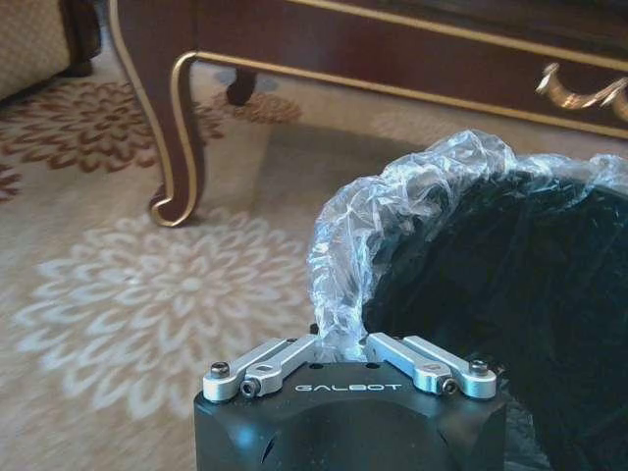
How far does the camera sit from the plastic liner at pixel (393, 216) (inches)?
7.7 in
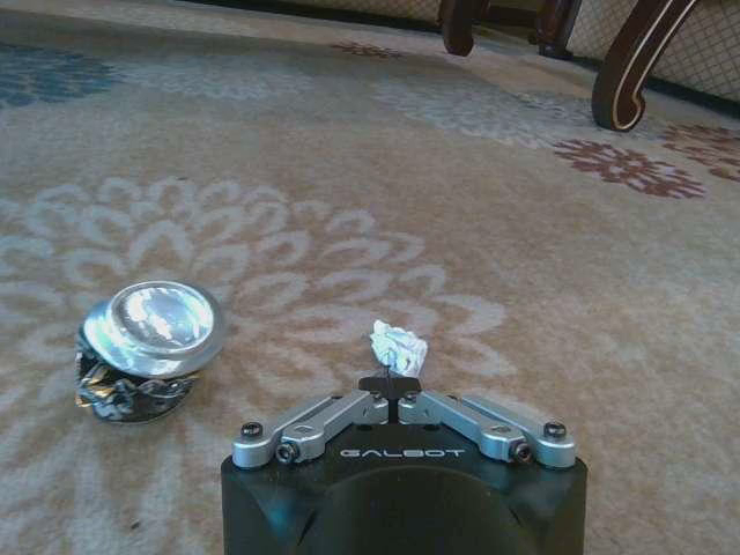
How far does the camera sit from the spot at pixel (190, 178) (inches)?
17.3 in
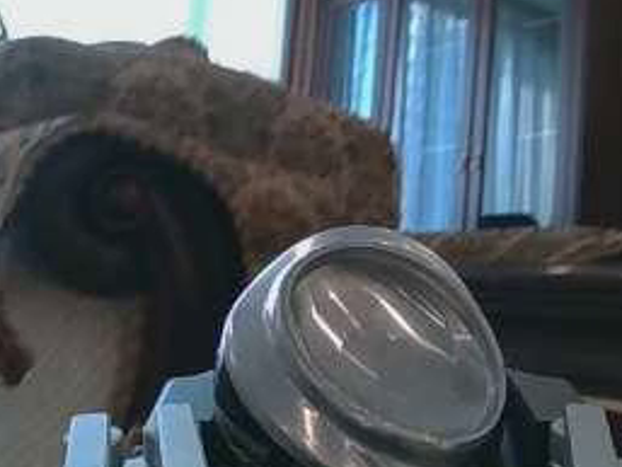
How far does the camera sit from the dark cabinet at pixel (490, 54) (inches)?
133.7 in
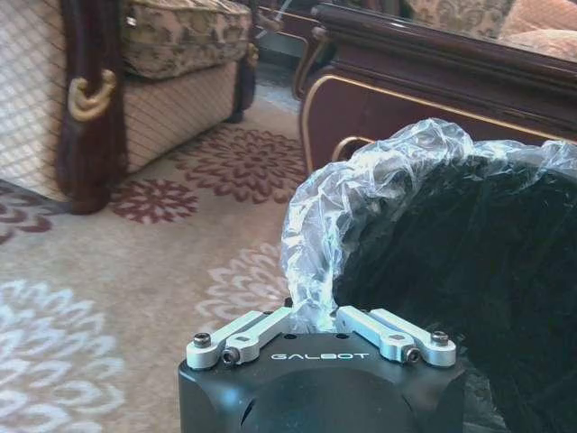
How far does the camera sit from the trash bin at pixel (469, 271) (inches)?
9.7 in
